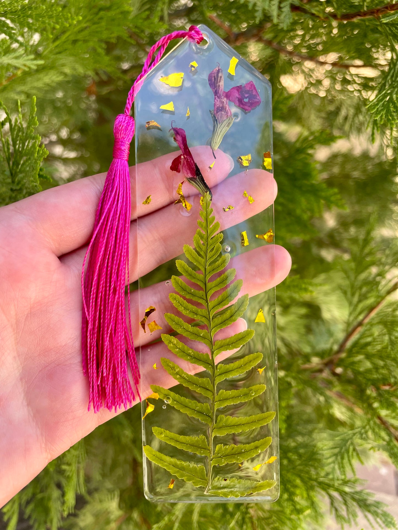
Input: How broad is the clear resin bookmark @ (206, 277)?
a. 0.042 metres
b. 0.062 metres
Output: a. 0.042 metres
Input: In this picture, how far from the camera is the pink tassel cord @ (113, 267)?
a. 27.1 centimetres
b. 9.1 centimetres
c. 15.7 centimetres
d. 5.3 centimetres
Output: c. 15.7 centimetres
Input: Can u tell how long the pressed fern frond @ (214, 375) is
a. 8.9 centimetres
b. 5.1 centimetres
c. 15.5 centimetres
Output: a. 8.9 centimetres
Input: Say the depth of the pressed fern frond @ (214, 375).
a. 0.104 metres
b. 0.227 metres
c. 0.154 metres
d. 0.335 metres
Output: c. 0.154 metres
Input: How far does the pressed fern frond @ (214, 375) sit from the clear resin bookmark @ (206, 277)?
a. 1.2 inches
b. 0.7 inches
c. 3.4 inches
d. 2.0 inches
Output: a. 1.2 inches
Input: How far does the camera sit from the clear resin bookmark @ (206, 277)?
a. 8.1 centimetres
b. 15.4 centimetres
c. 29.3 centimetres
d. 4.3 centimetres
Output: b. 15.4 centimetres
